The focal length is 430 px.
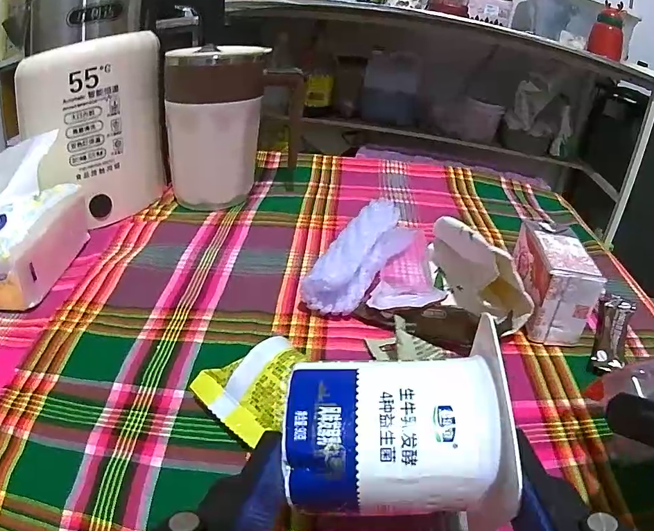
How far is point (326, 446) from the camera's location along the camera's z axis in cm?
10.1

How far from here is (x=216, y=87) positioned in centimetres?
30.3

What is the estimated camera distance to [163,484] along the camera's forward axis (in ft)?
0.482

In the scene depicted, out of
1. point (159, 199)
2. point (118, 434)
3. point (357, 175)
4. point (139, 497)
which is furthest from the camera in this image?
point (357, 175)

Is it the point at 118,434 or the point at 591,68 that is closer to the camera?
the point at 118,434

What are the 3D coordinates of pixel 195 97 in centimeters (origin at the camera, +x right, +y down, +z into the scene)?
(-10.4, -13.2, 30.4)

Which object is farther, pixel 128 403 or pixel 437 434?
pixel 128 403

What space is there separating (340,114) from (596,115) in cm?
78.3

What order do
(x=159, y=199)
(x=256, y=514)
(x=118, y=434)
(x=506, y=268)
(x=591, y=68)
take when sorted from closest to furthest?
(x=256, y=514), (x=118, y=434), (x=506, y=268), (x=159, y=199), (x=591, y=68)

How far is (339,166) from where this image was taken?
17.52 inches

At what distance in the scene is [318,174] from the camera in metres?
0.432

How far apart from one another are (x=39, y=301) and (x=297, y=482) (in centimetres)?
23.6

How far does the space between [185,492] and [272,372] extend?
0.202 ft

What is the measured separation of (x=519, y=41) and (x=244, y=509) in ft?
3.264

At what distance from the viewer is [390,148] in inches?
46.65

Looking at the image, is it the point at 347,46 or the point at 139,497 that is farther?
the point at 347,46

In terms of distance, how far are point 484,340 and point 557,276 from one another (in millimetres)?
120

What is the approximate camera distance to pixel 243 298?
0.253 m

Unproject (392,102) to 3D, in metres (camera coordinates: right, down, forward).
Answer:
(0.166, -0.458, 1.119)

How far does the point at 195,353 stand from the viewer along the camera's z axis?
0.696 feet

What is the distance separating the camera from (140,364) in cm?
20.2

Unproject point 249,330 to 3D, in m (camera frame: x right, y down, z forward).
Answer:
(-0.043, 0.035, 0.230)

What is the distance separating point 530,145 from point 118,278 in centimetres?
114.6
